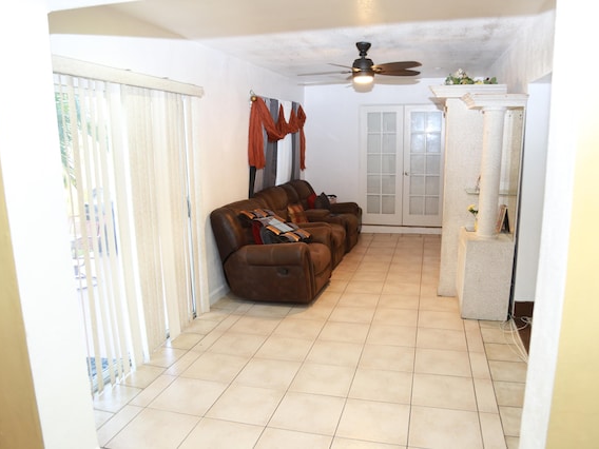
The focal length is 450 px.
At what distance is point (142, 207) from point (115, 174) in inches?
14.2

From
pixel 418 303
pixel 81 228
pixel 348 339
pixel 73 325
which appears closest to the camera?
pixel 73 325

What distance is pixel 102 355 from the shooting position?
3102 mm

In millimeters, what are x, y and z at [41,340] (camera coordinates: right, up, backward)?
(-1140, -516, -2043)

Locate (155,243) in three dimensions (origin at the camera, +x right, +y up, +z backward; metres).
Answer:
(-1.10, -0.15, -3.51)

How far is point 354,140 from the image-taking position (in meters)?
7.52

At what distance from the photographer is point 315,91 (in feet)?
24.8

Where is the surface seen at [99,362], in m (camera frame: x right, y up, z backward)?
(-1.29, -0.89, -2.97)

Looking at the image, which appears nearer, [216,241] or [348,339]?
[348,339]

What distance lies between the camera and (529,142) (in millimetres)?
3769

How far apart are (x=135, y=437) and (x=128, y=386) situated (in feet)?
1.94

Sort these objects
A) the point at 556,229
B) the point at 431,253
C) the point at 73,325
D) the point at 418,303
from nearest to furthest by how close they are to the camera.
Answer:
the point at 556,229, the point at 73,325, the point at 418,303, the point at 431,253

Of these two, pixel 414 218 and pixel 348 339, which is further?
pixel 414 218

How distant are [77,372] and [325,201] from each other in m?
5.10

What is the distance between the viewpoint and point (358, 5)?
293 centimetres

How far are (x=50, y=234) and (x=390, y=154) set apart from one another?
6083mm

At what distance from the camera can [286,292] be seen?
4.27 meters

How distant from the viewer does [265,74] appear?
227 inches

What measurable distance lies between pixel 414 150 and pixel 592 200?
6.06 meters

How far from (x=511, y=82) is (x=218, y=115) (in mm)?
2897

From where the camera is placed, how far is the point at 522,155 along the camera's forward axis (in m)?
3.82

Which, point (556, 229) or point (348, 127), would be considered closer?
point (556, 229)

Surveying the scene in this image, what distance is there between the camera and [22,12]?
74.1 inches
